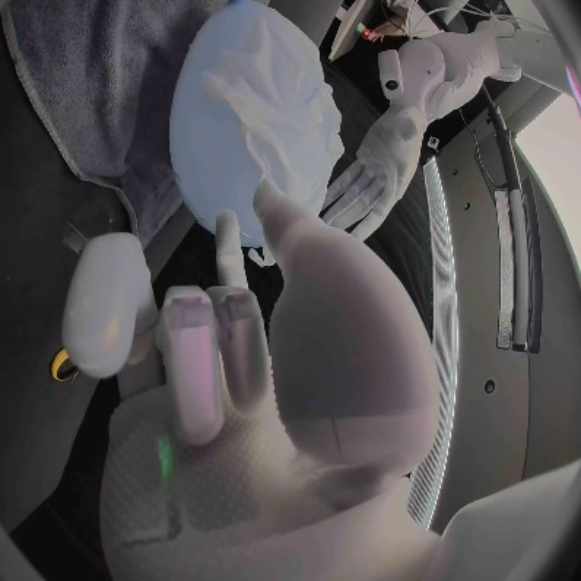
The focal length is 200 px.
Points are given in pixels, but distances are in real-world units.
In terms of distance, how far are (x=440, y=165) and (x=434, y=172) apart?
144mm

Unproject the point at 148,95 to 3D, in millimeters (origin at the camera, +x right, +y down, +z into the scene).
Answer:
(-125, -138, 110)

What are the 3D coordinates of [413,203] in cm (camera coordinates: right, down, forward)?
(113.6, -60.3, 154.0)

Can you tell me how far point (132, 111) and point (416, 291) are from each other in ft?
5.23

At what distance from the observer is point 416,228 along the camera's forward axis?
1.47 m

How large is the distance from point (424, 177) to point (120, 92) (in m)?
2.56

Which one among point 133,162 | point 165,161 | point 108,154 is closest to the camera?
point 108,154

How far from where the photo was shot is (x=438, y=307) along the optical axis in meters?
1.30

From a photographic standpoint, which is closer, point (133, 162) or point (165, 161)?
point (133, 162)

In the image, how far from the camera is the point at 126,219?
0.18 m

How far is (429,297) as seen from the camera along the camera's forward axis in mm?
1361

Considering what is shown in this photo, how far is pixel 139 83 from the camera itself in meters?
0.09

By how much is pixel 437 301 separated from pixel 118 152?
1790mm

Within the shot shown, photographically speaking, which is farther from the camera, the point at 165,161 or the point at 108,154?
the point at 165,161

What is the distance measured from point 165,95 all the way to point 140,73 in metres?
0.05

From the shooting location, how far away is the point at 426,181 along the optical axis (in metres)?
1.79

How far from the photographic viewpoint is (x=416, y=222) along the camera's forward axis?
1488 millimetres

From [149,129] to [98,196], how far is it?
75mm

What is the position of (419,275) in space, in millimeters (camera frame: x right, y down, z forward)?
(998, -76, 1350)

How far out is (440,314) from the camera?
4.182ft

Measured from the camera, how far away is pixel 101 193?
12.3 cm

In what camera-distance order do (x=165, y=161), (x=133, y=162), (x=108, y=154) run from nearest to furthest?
(x=108, y=154) → (x=133, y=162) → (x=165, y=161)
